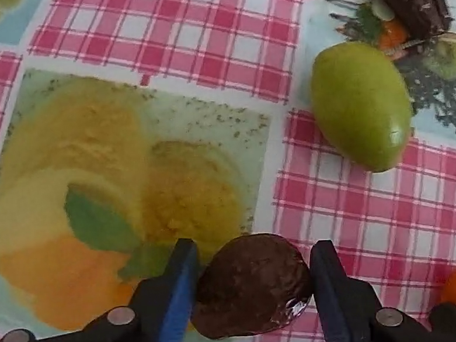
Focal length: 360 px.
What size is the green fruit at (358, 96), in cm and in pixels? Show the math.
Physical span ≈ 5.1 cm
Edge pixels: (342, 43), (382, 170)
Apparent span = √((382 - 342)² + (170 - 43)²) = 133 px
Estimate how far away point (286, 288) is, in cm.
10.2
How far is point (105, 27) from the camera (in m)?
0.145
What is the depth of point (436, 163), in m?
0.156
